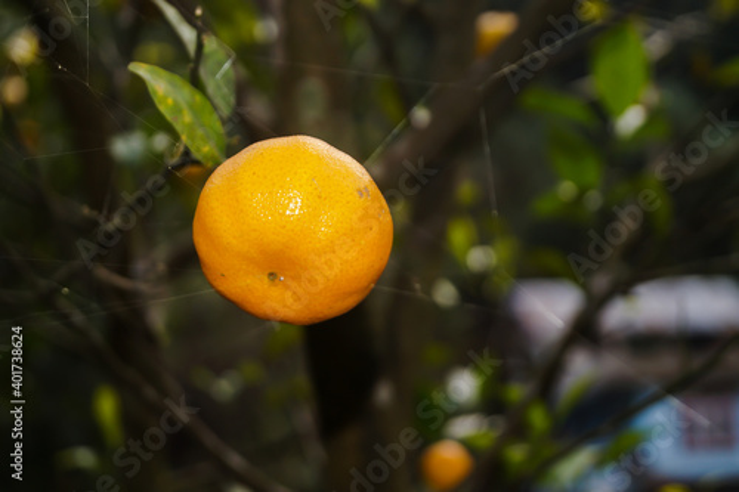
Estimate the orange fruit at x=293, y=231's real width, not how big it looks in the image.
2.5 in
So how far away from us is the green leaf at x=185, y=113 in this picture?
13.1 in
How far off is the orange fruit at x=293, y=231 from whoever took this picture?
13.0 in
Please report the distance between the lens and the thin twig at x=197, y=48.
14.0 in
